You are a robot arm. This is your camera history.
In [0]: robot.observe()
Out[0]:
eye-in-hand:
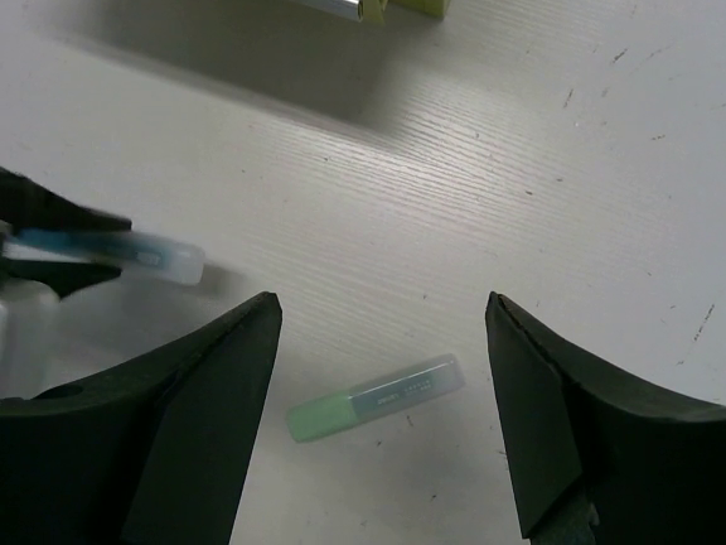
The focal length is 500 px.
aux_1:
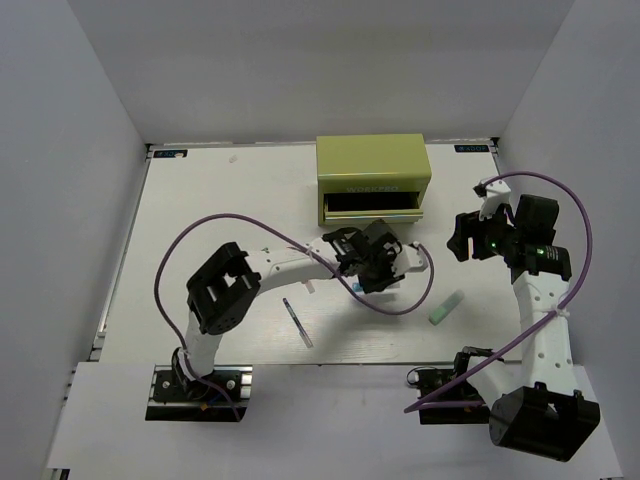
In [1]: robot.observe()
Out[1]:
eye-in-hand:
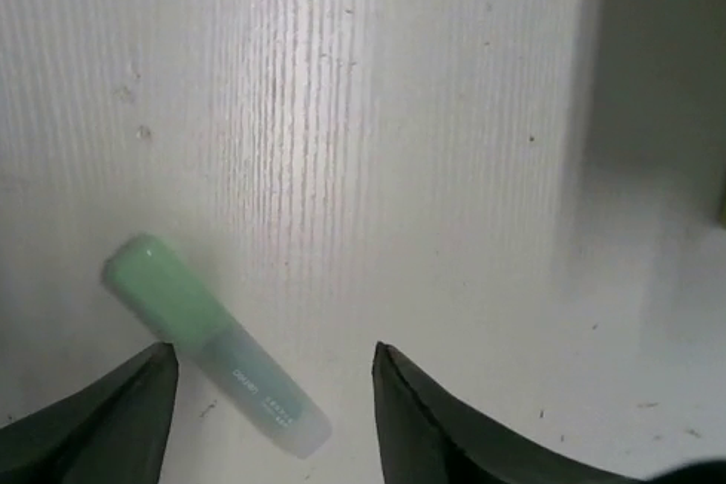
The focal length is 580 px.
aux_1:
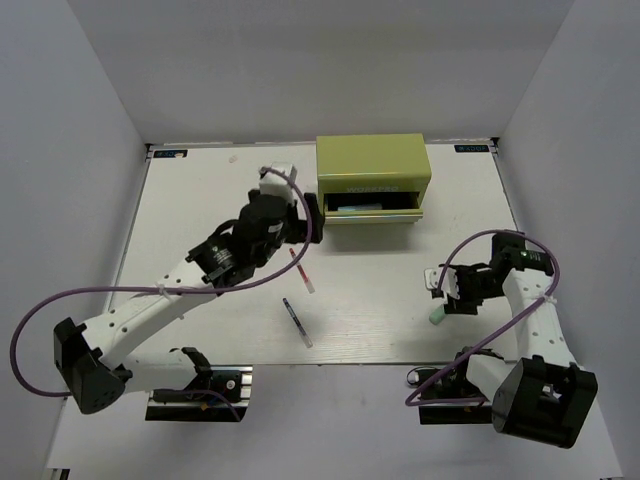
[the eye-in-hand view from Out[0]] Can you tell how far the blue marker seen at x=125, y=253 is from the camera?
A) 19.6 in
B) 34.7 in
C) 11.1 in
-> C
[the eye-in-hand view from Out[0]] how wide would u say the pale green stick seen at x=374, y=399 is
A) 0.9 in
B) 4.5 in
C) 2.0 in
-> A
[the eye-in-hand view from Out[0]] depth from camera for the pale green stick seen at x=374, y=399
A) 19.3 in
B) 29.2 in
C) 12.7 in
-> C
